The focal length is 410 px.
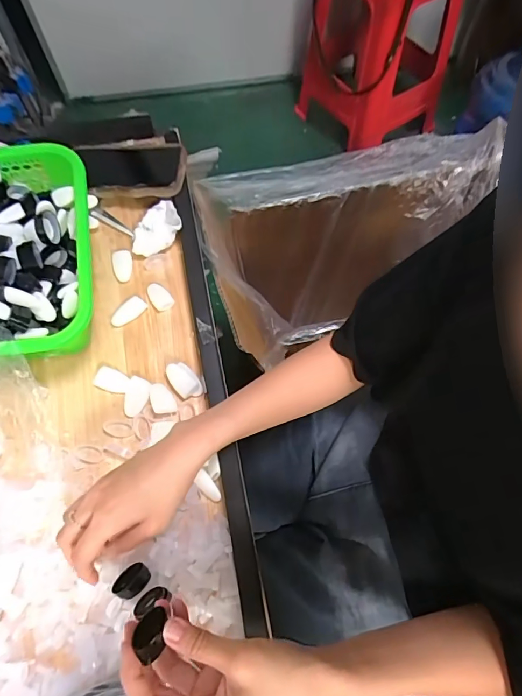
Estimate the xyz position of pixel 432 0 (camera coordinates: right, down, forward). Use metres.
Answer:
(0.502, -0.982, 1.326)

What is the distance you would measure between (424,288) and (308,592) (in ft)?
1.184

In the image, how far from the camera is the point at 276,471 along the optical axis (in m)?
0.513

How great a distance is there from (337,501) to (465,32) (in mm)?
1718

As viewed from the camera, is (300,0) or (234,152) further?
(300,0)

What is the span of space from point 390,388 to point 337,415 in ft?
0.450

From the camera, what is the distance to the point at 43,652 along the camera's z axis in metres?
0.351

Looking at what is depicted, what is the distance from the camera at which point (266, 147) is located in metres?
1.588

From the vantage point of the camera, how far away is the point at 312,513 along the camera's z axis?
48.9 cm

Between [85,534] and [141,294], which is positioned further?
[141,294]

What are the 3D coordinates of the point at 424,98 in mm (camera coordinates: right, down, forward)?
(584, -859, 1569)

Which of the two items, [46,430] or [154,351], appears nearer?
[46,430]

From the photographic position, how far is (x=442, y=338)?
0.387 meters

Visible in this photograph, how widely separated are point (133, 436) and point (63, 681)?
0.231 metres

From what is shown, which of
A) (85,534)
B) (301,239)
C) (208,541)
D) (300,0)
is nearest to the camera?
(85,534)

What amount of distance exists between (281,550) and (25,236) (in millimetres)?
494

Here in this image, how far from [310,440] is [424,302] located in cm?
23.0

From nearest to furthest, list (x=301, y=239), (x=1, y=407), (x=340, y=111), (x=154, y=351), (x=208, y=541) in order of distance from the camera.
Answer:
(x=208, y=541) < (x=1, y=407) < (x=154, y=351) < (x=301, y=239) < (x=340, y=111)

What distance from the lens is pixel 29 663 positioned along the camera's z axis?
1.141ft

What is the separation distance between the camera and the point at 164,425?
45.6 cm

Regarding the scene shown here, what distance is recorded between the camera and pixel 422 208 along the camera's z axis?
0.773 m

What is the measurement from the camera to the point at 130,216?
25.61 inches

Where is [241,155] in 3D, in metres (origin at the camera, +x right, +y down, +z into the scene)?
(-0.060, -0.664, 1.597)
